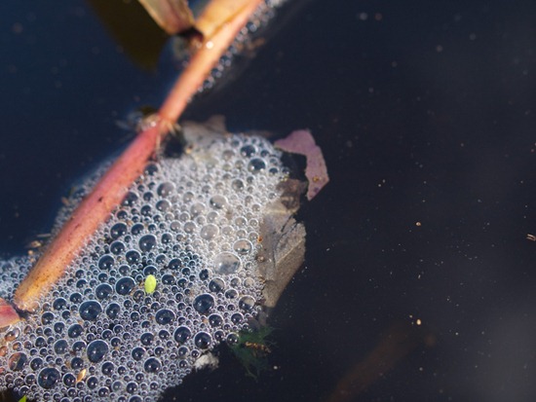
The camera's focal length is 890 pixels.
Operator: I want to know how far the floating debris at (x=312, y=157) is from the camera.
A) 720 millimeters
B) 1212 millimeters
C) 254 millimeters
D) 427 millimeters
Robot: C)
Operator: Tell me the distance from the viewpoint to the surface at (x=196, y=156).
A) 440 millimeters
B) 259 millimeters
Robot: B)
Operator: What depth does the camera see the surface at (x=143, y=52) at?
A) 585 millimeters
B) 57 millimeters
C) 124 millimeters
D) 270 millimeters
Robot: D)
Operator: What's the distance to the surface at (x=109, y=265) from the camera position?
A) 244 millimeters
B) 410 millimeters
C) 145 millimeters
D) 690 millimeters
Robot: A)
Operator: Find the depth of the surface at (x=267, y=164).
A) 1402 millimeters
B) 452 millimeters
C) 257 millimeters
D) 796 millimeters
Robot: C)
